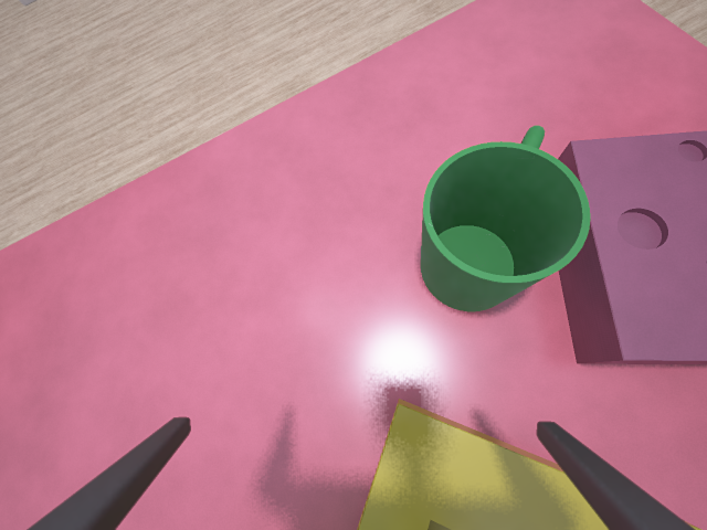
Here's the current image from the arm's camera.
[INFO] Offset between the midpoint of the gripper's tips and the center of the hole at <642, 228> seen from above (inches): 7 inches
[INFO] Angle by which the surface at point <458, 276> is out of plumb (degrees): 2°
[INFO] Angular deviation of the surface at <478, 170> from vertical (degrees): 2°
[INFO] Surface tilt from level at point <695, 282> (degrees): 0°
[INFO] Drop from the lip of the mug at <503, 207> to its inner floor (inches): 3 inches
